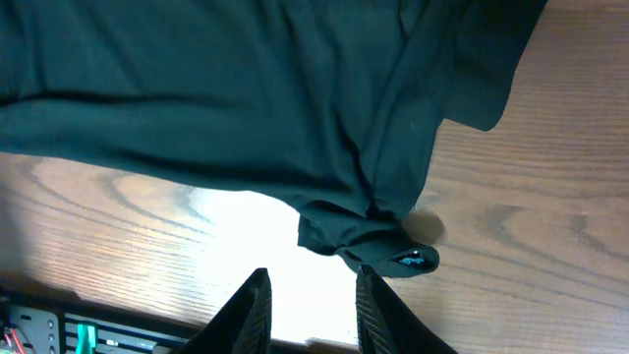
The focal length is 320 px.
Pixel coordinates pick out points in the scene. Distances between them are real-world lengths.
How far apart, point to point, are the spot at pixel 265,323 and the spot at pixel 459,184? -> It comes to 275 millimeters.
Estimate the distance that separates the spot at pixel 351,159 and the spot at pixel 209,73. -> It's about 171 millimeters.
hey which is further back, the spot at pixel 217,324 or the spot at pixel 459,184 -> The spot at pixel 459,184, I'd say.
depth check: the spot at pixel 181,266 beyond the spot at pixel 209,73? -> yes
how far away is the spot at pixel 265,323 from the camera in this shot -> Its depth is about 92 millimeters.
